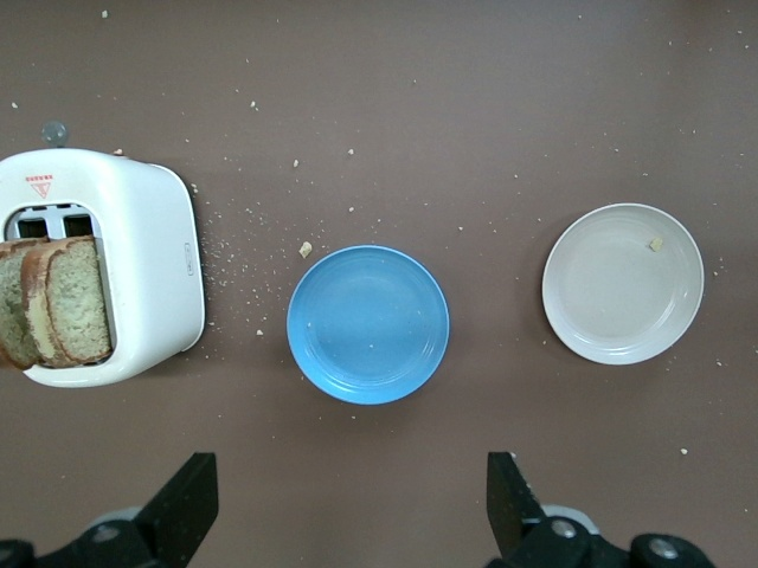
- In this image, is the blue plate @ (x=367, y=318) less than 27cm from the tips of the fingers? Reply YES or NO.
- NO
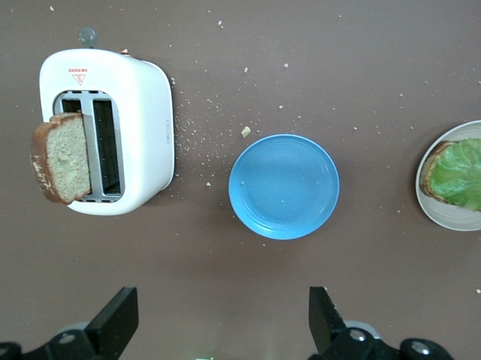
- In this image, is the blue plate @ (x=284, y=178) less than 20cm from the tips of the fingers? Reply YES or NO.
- NO
